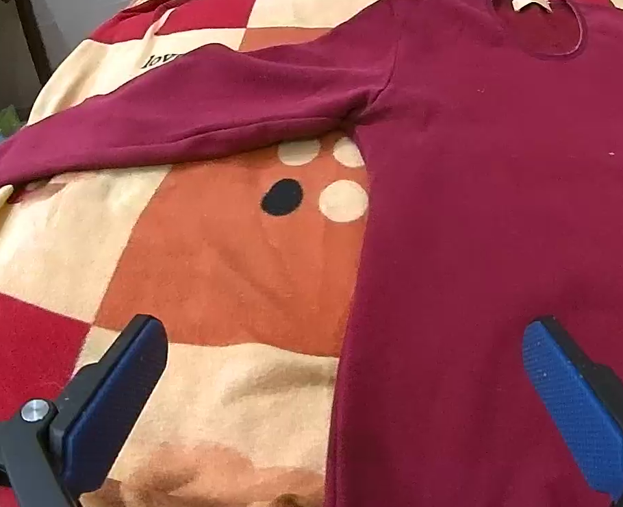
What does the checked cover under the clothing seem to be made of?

It seems to be made of a soft, fleecy fabric.

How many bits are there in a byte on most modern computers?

Eight bits

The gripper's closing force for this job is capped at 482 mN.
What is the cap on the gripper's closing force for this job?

The closing force is capped at 482 mN.

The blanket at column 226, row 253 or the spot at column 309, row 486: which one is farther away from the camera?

the blanket at column 226, row 253

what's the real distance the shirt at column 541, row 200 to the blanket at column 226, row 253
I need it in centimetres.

around 19.3cm

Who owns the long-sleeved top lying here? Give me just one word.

Unknown

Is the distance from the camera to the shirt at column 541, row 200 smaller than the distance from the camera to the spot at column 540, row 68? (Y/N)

Y

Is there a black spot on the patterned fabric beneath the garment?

Yes, there is a black spot on one of the orange patches.

